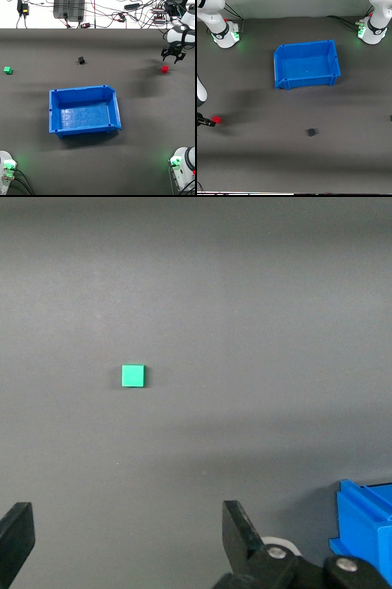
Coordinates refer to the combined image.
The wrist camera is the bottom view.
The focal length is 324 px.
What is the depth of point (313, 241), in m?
0.518
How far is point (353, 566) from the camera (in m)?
0.094
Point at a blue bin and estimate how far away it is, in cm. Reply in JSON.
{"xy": [376, 535], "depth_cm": 44.7}
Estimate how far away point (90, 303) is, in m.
0.549
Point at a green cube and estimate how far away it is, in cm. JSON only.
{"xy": [132, 374], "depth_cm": 54.1}
